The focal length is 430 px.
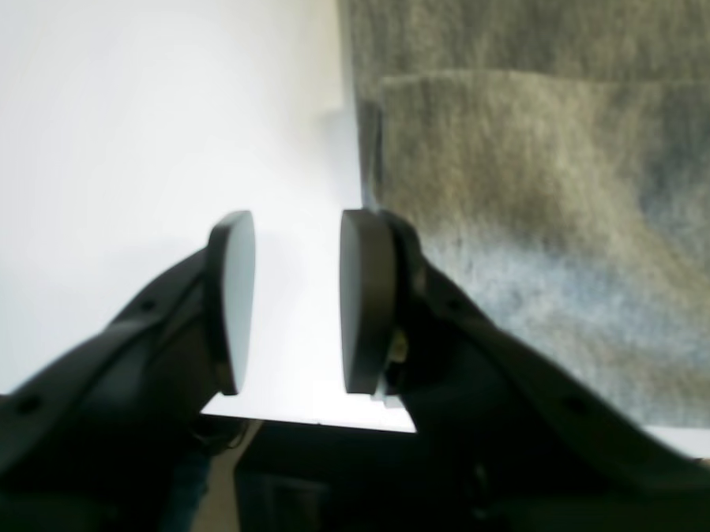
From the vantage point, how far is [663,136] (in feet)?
0.412

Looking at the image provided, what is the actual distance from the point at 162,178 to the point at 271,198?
47 millimetres

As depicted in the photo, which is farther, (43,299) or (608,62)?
(43,299)

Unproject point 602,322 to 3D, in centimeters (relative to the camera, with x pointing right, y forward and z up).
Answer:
(7.3, 13.6, -1.7)

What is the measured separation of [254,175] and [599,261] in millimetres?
111

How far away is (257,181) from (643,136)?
11.7cm

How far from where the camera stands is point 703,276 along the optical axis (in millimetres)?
130

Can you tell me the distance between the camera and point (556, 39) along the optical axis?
12.5cm

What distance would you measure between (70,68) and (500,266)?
174 mm

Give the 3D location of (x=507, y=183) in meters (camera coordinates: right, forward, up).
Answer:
(0.042, 0.127, 0.023)

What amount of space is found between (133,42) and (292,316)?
0.116 m

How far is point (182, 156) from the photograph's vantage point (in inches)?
6.09

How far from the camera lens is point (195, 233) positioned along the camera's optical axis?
161 millimetres

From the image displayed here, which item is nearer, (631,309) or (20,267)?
(631,309)

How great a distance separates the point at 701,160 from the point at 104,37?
0.195 m

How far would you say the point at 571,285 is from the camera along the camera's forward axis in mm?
134

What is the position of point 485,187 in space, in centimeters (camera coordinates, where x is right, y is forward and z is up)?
(3.7, 12.8, 2.3)

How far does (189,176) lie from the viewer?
15.6 cm

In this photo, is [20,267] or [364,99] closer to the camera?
[364,99]

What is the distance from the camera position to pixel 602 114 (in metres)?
0.127

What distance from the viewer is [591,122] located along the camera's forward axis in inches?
4.98
